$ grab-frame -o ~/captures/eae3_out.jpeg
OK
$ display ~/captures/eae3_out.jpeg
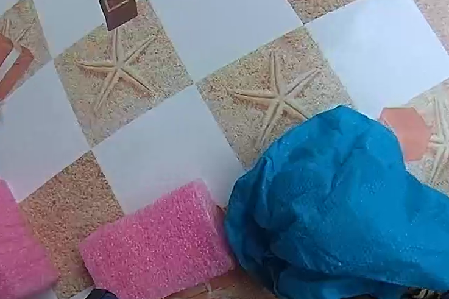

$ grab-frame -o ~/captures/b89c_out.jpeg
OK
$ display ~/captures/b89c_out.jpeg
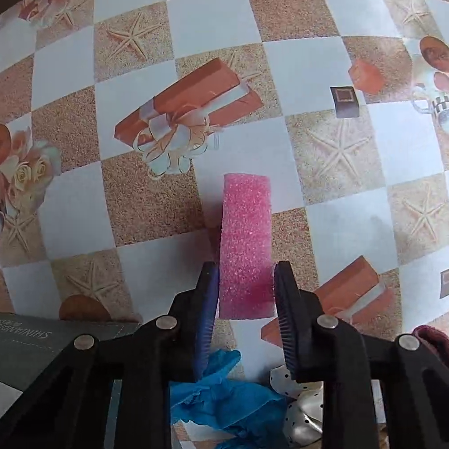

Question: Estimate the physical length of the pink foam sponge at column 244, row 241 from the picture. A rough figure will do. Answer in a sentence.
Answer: The actual length of the pink foam sponge at column 244, row 241 is close to 7 cm.

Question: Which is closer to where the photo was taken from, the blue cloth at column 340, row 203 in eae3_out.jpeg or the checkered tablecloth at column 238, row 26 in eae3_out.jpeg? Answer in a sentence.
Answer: Of the blue cloth at column 340, row 203 in eae3_out.jpeg and the checkered tablecloth at column 238, row 26 in eae3_out.jpeg, the camera is closer to the blue cloth.

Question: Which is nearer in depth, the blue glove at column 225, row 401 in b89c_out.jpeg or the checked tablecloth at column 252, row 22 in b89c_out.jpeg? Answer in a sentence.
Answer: Of the checked tablecloth at column 252, row 22 in b89c_out.jpeg and the blue glove at column 225, row 401 in b89c_out.jpeg, the one nearer the lens is the blue glove.

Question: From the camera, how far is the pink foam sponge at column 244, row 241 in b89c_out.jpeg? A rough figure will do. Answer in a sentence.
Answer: In camera coordinates, the pink foam sponge at column 244, row 241 in b89c_out.jpeg has a depth of 13 cm.

